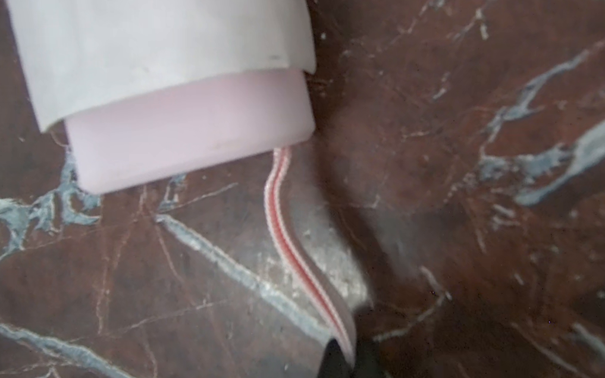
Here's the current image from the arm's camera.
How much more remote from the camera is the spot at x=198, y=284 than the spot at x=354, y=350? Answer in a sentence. The spot at x=198, y=284 is farther by 2.8 cm.
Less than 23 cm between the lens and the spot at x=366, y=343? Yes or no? Yes
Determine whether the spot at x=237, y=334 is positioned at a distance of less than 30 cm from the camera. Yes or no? Yes
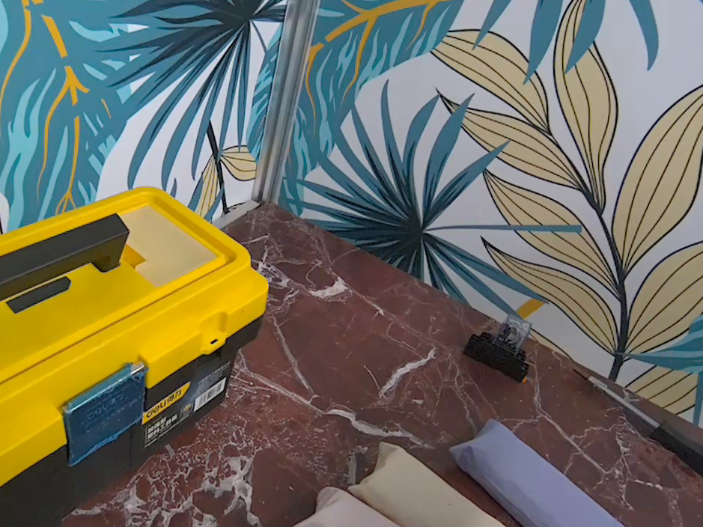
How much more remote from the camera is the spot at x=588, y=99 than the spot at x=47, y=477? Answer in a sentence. The spot at x=588, y=99 is farther by 40.8 cm.
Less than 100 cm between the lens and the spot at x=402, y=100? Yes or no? Yes
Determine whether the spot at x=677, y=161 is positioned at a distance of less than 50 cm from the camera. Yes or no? No
